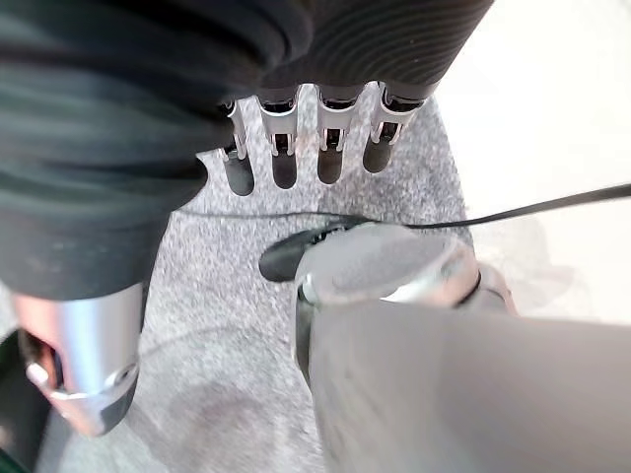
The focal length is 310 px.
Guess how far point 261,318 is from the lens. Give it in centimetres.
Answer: roughly 54.6cm
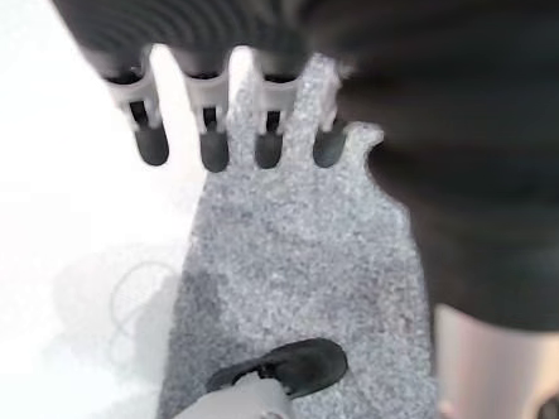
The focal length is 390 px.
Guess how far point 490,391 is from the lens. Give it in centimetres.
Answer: roughly 11.1cm
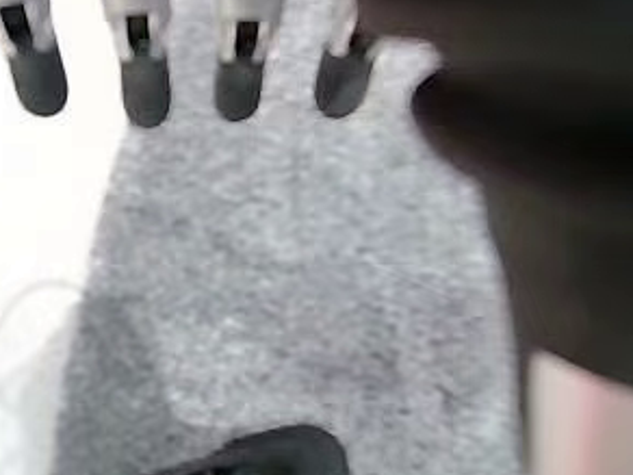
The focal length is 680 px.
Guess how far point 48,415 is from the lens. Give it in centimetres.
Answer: roughly 57.1cm
